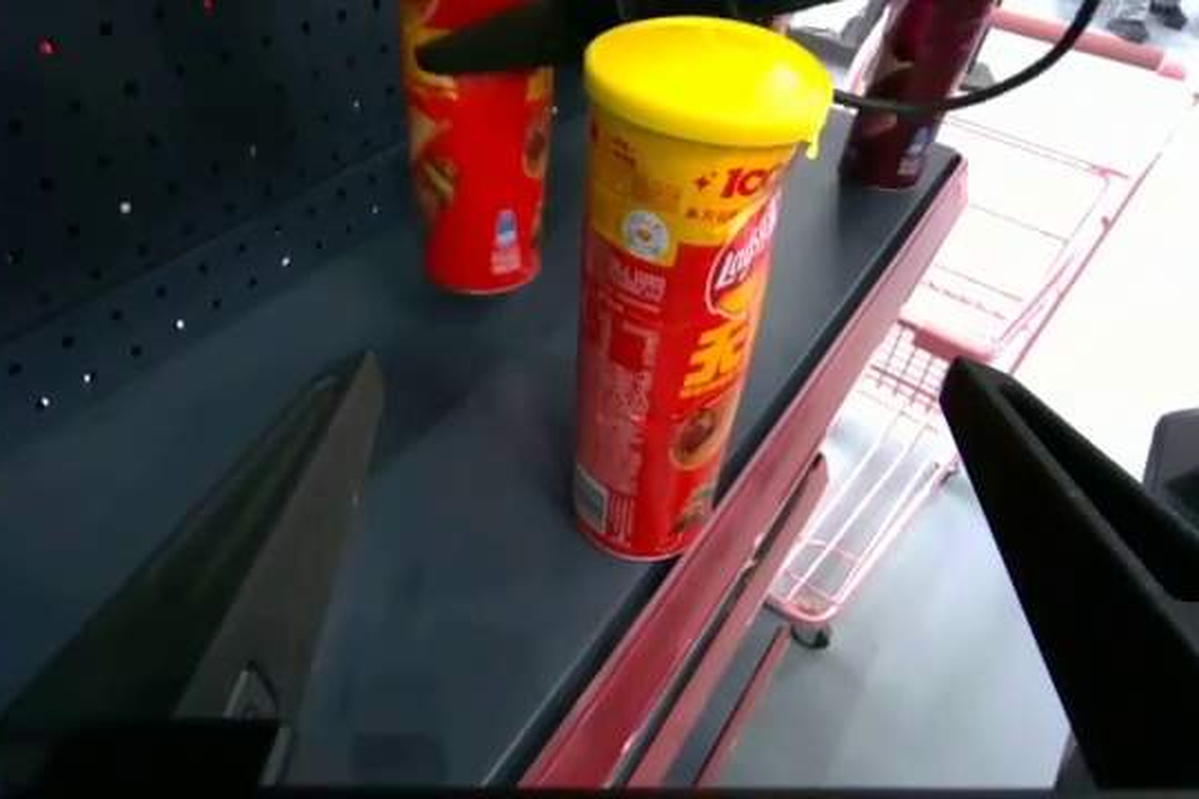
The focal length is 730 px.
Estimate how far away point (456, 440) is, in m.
0.38
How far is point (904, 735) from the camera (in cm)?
123.2
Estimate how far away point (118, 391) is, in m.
0.39
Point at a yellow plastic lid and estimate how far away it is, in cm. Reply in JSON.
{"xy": [704, 78], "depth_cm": 20.6}
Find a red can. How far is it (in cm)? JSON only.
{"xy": [476, 114], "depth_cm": 32.9}
